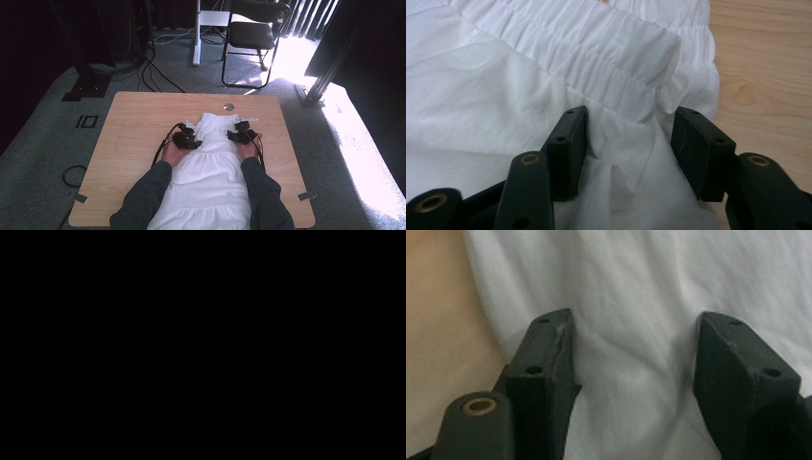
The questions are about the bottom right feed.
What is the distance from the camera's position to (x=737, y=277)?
115mm

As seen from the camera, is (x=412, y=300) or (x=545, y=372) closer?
(x=545, y=372)

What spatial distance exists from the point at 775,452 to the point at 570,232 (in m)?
0.077

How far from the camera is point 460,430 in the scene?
0.212ft

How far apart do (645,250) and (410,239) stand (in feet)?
0.258

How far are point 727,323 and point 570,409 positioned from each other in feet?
0.141

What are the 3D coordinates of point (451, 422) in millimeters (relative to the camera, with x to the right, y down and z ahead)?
(-27, 13, 66)

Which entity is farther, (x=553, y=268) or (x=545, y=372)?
(x=553, y=268)

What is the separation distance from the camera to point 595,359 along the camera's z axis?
9.9cm

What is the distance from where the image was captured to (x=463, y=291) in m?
0.114

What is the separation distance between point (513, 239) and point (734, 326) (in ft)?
0.218

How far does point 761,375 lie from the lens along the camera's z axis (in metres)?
0.074

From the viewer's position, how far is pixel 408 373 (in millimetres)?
110

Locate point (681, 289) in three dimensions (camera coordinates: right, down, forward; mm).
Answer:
(20, -16, 109)

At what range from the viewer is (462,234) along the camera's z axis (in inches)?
4.56

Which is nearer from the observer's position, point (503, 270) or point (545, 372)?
point (545, 372)

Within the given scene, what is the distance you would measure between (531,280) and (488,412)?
4.9cm

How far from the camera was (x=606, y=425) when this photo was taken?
9.3 cm

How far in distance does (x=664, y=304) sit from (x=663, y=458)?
0.040 metres

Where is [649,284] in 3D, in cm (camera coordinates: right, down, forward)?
(1.1, -1.7, 10.7)

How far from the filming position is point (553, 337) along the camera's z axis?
0.284ft
